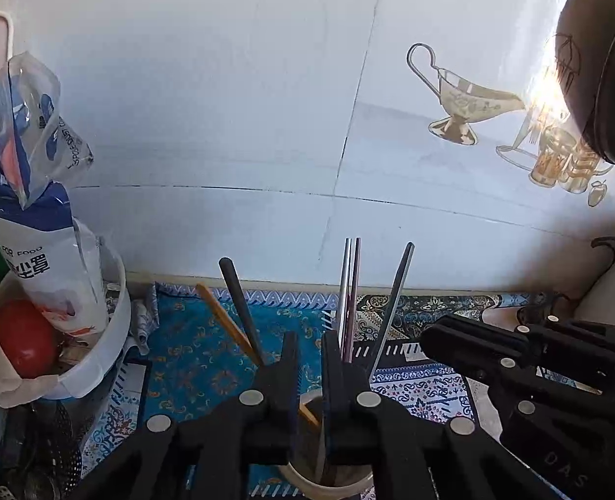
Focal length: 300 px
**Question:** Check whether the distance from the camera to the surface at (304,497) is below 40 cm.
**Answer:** Yes.

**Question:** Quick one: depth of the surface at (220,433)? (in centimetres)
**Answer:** About 6.2 cm.

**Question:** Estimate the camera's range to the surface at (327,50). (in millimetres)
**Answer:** About 195 mm.

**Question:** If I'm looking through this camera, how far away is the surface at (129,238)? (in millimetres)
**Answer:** About 308 mm.

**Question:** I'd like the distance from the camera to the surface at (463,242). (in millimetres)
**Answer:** About 337 mm.

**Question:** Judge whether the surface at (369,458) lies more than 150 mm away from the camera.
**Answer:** No.

